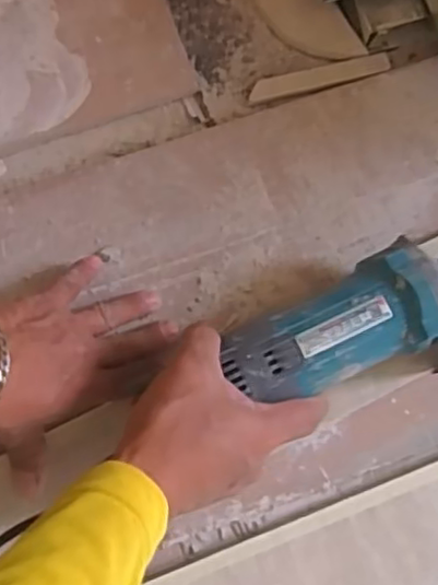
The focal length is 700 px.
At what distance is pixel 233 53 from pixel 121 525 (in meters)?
0.394

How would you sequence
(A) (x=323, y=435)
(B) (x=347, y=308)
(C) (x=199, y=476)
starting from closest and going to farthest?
(C) (x=199, y=476) → (B) (x=347, y=308) → (A) (x=323, y=435)

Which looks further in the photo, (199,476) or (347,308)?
(347,308)

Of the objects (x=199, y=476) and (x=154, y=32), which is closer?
(x=199, y=476)

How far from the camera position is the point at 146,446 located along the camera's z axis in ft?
1.272

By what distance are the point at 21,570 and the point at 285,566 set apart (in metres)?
0.218

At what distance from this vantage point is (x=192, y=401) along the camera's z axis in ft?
1.327

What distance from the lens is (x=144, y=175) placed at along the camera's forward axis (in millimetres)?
544

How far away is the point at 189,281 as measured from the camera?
52.8 cm

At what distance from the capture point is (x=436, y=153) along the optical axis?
56.1 centimetres

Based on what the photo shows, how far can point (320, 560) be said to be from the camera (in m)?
0.491

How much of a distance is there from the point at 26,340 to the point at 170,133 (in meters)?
0.233

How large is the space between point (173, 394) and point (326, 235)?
0.204 metres

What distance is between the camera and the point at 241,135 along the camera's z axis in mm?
558

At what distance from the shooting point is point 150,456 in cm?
38.7

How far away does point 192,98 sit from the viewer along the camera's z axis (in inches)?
22.48

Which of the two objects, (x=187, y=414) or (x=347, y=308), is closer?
(x=187, y=414)

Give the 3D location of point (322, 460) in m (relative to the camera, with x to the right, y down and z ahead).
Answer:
(0.073, 0.118, 0.514)

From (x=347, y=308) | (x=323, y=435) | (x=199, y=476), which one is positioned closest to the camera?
(x=199, y=476)

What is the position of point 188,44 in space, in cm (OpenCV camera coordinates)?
(-2.6, -21.0, 58.0)

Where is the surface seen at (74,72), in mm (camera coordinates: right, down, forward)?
(-118, -180, 558)

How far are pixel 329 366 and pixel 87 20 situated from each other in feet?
1.129

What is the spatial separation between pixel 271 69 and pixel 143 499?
371mm
